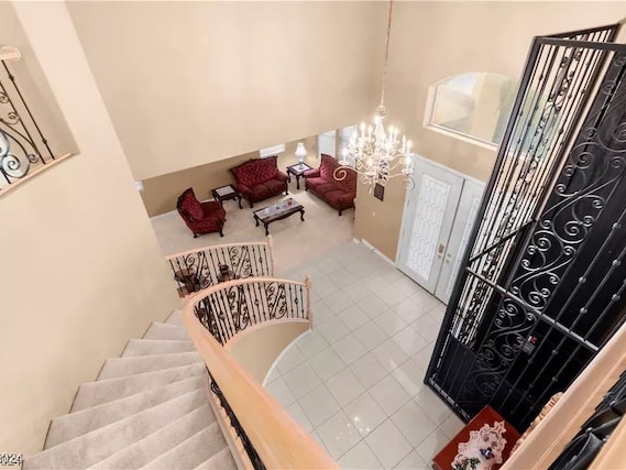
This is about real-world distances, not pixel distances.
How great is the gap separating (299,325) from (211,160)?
2768 mm

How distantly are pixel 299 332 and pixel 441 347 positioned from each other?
212 cm

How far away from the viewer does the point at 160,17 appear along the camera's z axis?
3617mm

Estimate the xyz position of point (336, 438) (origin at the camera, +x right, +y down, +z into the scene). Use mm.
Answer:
(275, 2406, 3911)

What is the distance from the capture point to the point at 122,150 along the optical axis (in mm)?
3686

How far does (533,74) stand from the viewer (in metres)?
2.20

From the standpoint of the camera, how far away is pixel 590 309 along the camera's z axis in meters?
3.04

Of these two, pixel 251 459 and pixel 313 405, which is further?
pixel 313 405

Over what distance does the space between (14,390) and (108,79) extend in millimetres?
3083

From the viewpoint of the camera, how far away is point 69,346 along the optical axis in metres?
2.99

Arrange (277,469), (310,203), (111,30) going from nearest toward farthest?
1. (277,469)
2. (111,30)
3. (310,203)

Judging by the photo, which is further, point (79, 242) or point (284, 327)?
point (284, 327)

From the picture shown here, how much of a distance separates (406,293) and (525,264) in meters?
3.16

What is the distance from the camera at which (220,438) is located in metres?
2.36

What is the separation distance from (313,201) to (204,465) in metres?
7.72

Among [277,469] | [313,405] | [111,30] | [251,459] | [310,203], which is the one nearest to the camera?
[277,469]

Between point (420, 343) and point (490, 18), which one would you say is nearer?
point (490, 18)

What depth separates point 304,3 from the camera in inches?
172

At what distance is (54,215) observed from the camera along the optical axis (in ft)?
9.11

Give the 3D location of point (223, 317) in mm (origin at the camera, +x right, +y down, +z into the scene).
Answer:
(-1064, 987, 3961)

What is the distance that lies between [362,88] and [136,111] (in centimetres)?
345

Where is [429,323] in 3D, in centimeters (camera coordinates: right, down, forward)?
(189, 142, 535)

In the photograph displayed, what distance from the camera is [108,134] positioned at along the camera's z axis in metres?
3.28
